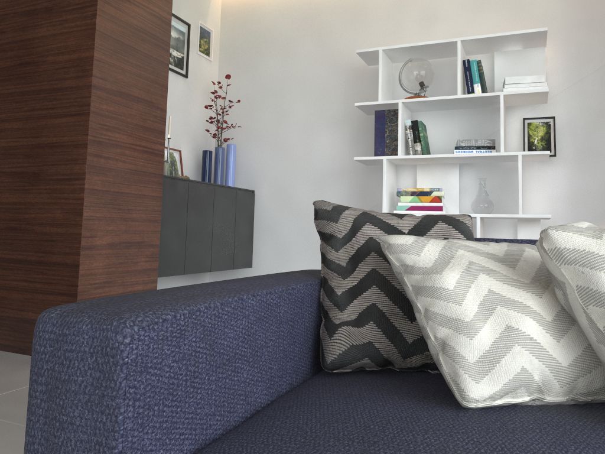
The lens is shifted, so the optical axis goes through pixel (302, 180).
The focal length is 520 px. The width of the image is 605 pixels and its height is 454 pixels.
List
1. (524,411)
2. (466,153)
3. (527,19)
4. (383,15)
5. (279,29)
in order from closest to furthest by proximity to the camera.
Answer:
(524,411)
(466,153)
(527,19)
(383,15)
(279,29)

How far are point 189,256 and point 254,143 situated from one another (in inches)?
46.4

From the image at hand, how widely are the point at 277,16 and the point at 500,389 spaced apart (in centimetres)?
365

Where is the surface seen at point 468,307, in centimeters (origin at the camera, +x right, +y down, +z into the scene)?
(31, 23, 96)

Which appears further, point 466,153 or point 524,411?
point 466,153

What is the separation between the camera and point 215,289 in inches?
35.8

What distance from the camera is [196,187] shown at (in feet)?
10.8

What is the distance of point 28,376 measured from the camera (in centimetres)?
211

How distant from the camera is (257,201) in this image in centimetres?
399

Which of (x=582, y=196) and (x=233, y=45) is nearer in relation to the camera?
(x=582, y=196)

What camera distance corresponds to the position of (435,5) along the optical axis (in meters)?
3.59

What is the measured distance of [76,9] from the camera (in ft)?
8.36

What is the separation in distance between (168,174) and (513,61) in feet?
7.84

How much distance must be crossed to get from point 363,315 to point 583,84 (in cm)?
272

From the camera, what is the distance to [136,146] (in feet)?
8.95

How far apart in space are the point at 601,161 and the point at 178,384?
309 cm

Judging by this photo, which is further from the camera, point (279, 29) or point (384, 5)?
point (279, 29)

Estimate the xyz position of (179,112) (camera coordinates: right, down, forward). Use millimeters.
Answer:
(-891, -490, 3773)

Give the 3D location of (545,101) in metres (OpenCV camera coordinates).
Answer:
(1.48, -0.48, 3.19)

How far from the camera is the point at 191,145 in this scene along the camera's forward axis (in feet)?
12.8

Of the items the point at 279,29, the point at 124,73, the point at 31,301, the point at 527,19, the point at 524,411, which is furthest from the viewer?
the point at 279,29

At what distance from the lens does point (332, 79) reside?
3.84 meters

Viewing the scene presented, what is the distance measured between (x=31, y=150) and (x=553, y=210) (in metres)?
2.94
